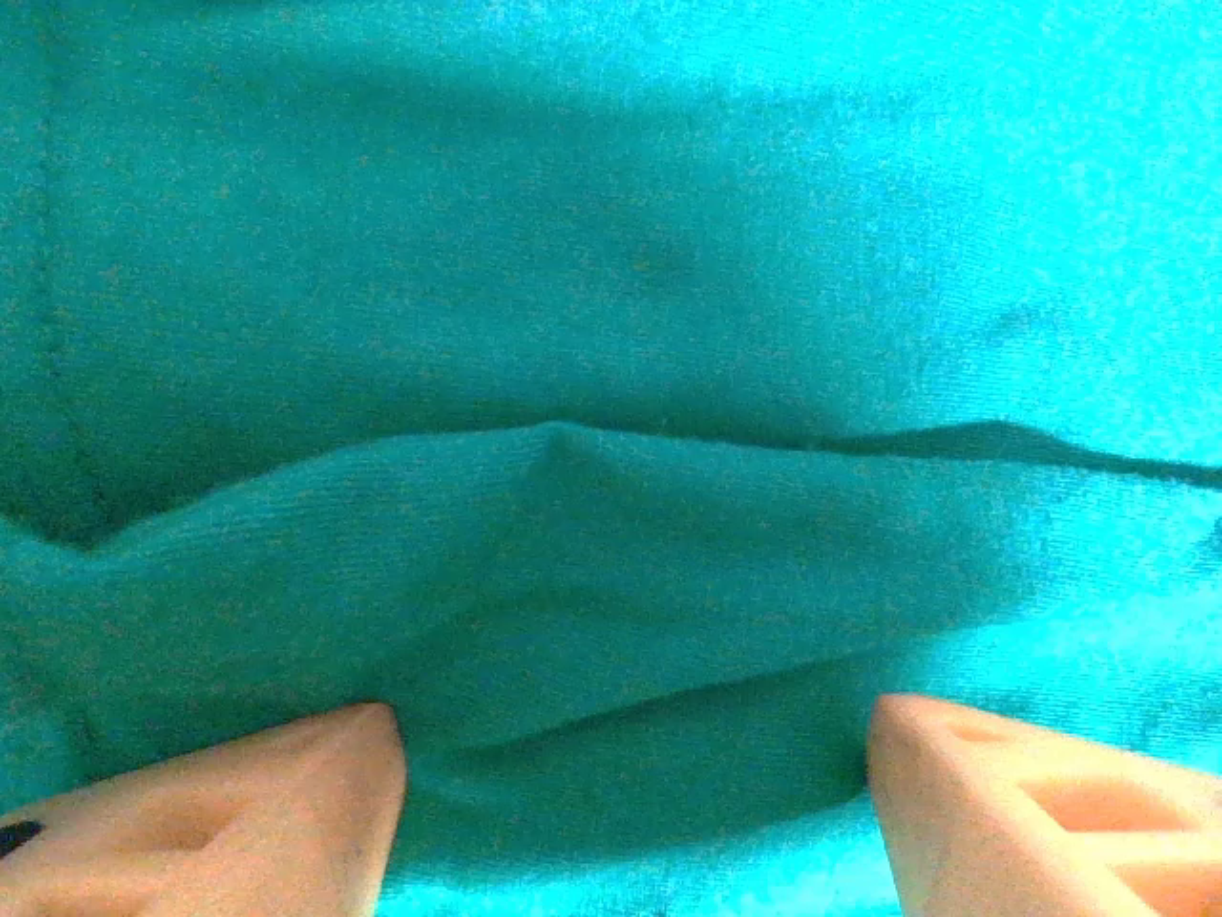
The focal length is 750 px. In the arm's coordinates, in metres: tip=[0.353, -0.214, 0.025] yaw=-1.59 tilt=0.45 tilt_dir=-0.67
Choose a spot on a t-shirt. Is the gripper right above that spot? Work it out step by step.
T-shirt: pixel (611, 574)
Where the gripper would land: (631, 732)
Gap right in the picture ≈ -0.003 m
Gap up in the picture ≈ 0.022 m
Picture right, in the arm's axes = (cos(yaw), sin(yaw)) = (cos(-1.59), sin(-1.59)) = (-0.019, -1.000)
Picture up, in the arm's axes = (-sin(yaw), cos(yaw)) = (1.000, -0.019)
Move = gap right × picture right + gap up × picture up = -0.003 × (-0.019, -1.000) + 0.022 × (1.000, -0.019) = (0.022, 0.003) m
New position = tip + move = (0.353, -0.214) + (0.022, 0.003) = (0.375, -0.211) m
Length of the move = √(0.022² + 0.003²) = 0.022 m
Lined up (within 0.02 m)? 0.022 ≥ 0.02, so no
